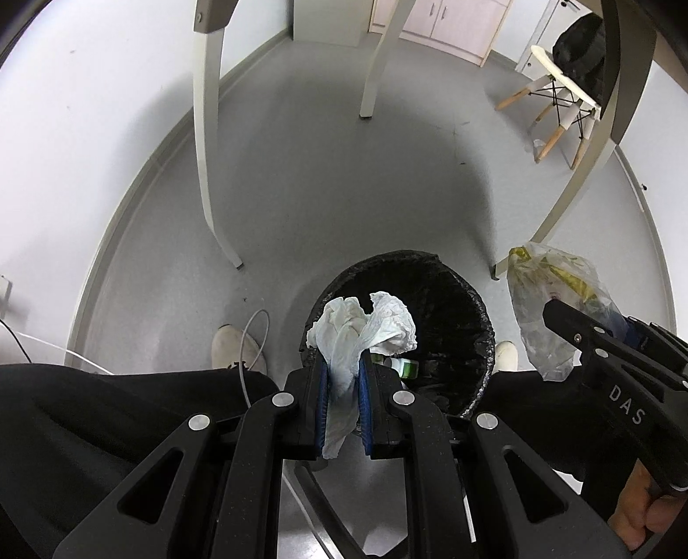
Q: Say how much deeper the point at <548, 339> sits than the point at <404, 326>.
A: 0.04 m.
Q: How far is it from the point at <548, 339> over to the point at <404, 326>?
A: 0.12 m.
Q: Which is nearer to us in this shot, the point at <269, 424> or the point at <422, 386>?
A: The point at <269, 424>.
